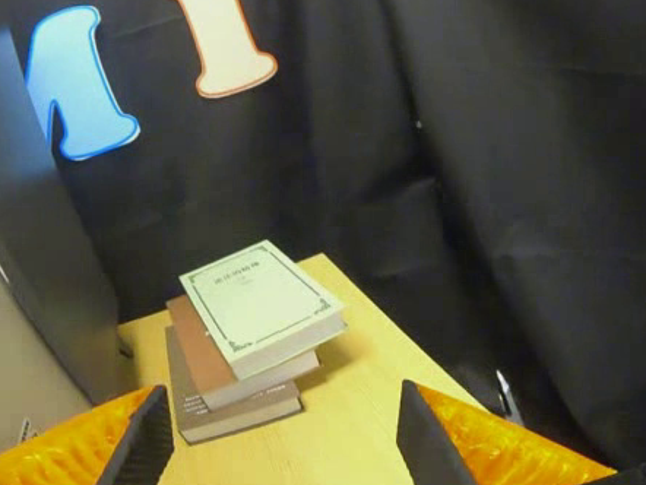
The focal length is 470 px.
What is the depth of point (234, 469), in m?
0.50
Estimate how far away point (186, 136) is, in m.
0.85
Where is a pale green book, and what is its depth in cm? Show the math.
Pixel: (269, 310)
Edge pixels: (207, 330), (313, 280)
Size in the image = √((313 - 207)² + (330 - 280)²) = 117 px
Physical size ≈ 16.2 cm
Depth = focal length · physical size / size in the image = 470 · 16.2 / 117 = 65.1 cm
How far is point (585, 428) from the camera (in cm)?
67.9
